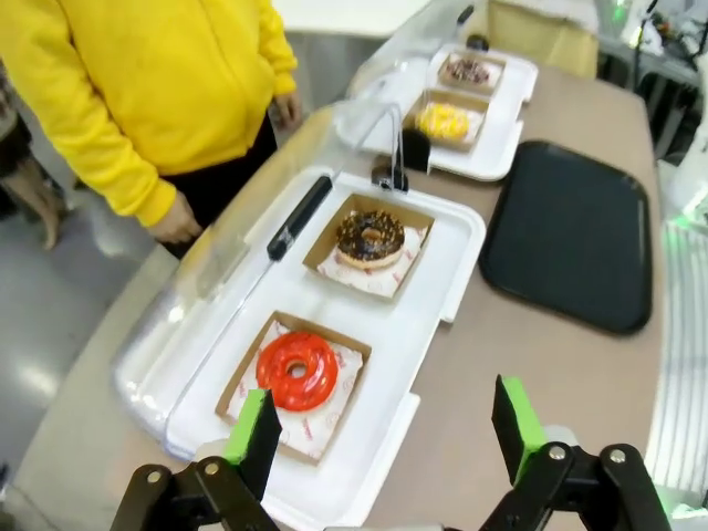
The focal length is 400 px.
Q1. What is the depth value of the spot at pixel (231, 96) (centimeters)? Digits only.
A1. 54.7

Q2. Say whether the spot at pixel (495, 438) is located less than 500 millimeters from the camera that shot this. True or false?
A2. true

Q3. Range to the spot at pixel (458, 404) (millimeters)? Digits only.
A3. 429

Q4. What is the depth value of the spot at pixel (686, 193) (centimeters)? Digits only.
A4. 68.4

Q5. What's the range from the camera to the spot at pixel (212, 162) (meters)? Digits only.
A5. 0.632

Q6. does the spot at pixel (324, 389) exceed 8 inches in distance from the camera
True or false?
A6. true

